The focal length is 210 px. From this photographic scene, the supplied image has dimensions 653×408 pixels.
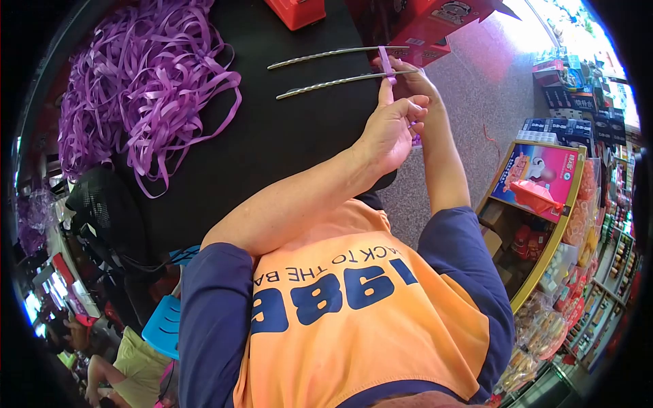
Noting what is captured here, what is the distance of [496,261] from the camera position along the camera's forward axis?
1.097 m

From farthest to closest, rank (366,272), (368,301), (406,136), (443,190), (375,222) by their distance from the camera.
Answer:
(375,222) > (443,190) > (406,136) > (366,272) > (368,301)

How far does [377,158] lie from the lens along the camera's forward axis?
9.60 inches

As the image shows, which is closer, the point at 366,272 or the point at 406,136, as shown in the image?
the point at 366,272

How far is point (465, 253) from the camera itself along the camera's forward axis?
23.0 cm

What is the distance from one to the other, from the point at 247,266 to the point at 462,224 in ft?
1.026

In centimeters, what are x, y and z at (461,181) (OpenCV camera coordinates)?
(24.0, -3.8, 32.5)

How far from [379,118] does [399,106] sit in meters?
0.030

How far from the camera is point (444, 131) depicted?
0.320 m

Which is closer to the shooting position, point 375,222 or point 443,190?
point 443,190

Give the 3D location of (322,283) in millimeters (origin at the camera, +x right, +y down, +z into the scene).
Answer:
(-8, 86, 209)

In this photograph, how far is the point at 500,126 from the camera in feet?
3.857

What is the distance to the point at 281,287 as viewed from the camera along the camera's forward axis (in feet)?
0.663

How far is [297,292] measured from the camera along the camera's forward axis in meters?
0.204

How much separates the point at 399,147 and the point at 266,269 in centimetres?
22.5

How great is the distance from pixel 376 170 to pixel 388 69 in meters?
0.162

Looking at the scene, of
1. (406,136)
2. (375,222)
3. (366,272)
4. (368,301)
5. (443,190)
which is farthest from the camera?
(375,222)

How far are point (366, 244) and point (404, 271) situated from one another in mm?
67

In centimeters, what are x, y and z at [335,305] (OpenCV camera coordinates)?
(0.5, 9.8, 18.2)

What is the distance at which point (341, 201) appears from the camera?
10.40 inches

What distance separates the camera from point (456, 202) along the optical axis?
33.2 centimetres

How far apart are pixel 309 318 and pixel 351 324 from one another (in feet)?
0.130
